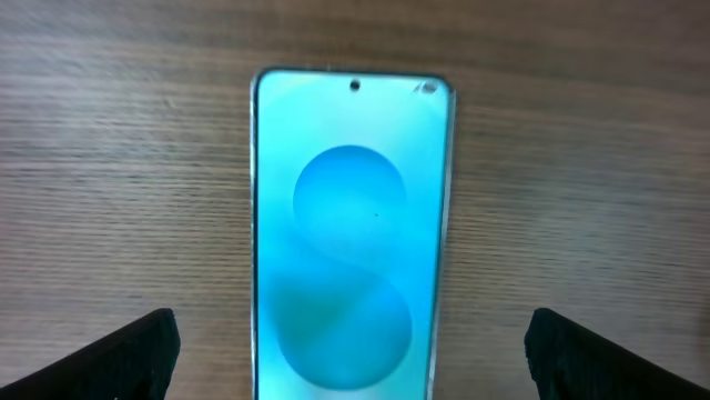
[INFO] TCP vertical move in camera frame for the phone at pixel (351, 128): up
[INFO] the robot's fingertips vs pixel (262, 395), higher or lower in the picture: higher
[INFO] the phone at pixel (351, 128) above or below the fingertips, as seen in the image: above
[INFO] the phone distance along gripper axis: 5.5 cm
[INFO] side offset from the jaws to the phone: 0.1 cm to the left
